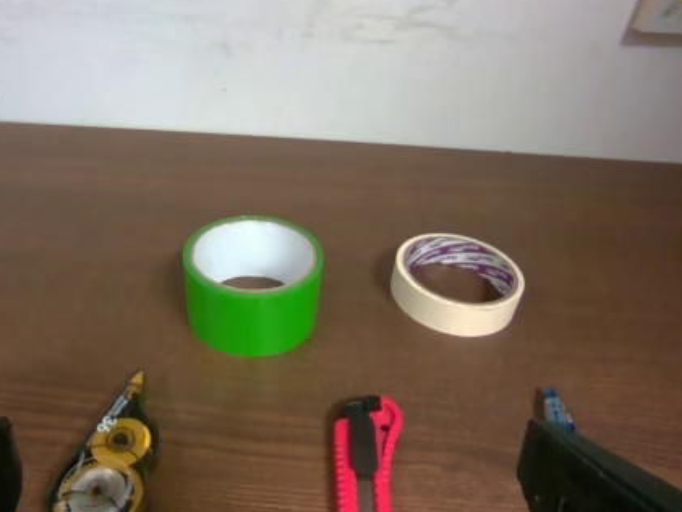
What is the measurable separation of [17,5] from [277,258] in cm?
41.6

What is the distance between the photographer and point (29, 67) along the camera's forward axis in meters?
0.541

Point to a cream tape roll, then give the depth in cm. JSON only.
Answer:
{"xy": [459, 284], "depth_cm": 41.7}

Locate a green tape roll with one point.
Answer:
(253, 284)

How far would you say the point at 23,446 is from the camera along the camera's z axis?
10.03 inches

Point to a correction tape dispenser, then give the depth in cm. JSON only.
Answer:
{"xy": [104, 478], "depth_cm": 23.6}

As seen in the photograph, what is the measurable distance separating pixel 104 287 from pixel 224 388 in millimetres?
129

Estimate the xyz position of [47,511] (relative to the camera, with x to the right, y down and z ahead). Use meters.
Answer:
(-0.138, 0.121, 0.232)

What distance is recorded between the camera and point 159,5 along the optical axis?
0.520 m

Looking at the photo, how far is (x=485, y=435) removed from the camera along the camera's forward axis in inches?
12.01

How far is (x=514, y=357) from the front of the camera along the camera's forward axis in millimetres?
360

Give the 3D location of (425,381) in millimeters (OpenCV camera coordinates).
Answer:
(50, 77, 332)

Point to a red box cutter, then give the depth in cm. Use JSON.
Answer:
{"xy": [365, 473], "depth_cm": 26.2}

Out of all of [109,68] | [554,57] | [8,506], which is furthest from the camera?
[554,57]

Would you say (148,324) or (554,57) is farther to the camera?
(554,57)

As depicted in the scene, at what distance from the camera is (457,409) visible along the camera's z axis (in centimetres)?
31.7

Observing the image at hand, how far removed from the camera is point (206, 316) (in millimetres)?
317

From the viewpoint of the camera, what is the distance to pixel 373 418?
0.290m

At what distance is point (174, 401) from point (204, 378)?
0.024m

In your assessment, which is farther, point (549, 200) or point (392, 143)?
point (392, 143)

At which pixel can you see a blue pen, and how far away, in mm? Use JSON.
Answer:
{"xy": [553, 407], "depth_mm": 318}

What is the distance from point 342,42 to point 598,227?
31.1 centimetres
